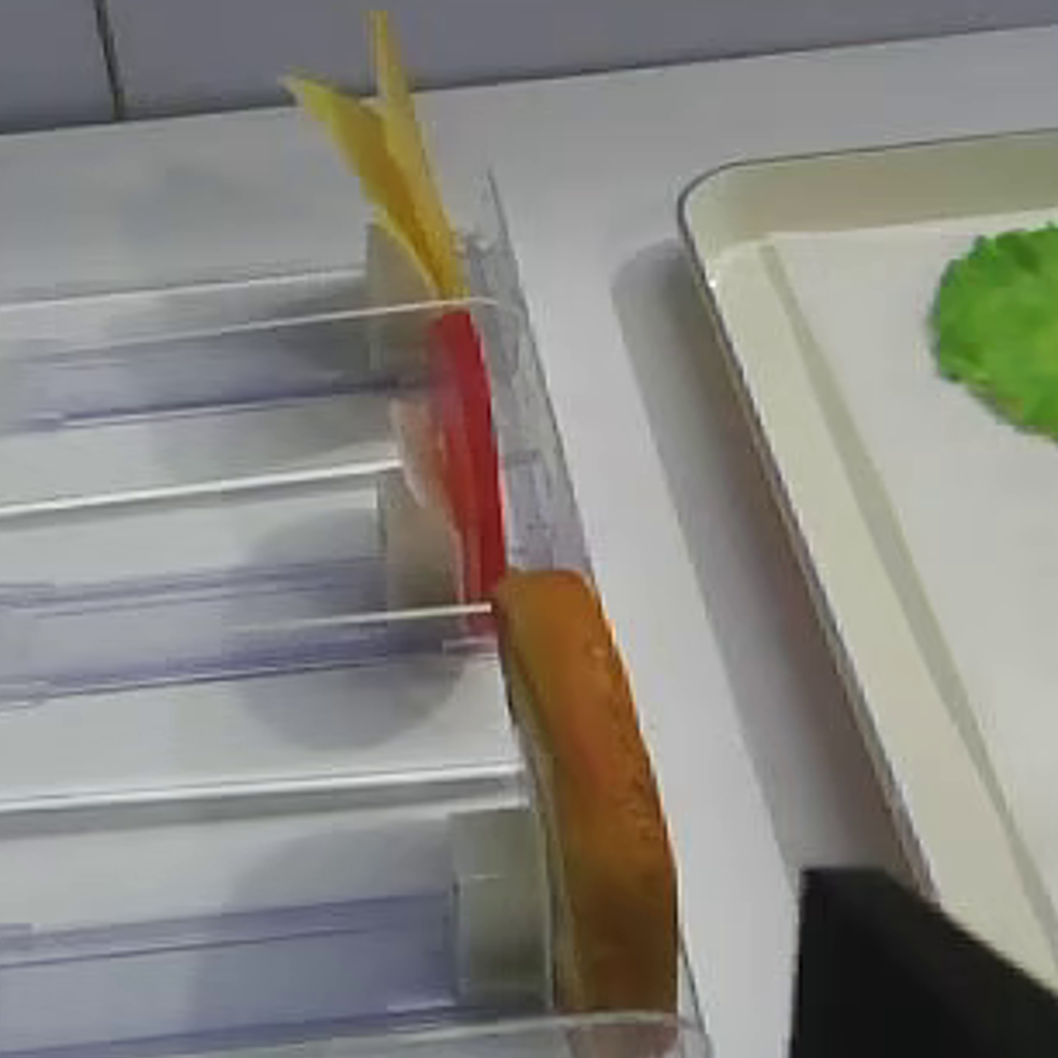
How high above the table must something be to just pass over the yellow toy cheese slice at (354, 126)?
approx. 0.078 m
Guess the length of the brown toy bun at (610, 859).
approx. 0.084 m
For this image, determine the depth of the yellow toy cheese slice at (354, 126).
approx. 0.491 m
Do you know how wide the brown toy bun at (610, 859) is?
approx. 0.021 m
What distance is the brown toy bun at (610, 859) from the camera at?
approx. 0.298 m
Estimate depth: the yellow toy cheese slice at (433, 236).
approx. 0.480 m
